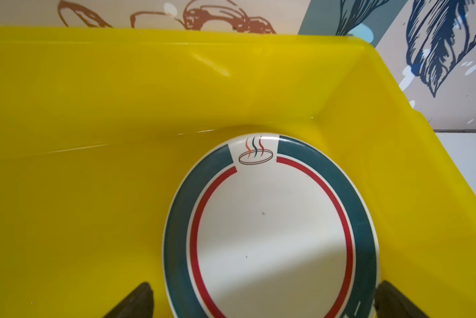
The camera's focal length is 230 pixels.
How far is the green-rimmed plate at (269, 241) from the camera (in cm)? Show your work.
True span ≈ 17.2 cm
Edge pixels: (163, 251), (378, 251)
Span in the image = 378 - 163 = 215 px
Depth = focal length * true span / span in the image = 230 * 17.2 / 215 = 18.4 cm
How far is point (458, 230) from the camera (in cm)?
15.8
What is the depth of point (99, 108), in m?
0.158
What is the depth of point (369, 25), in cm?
19.9
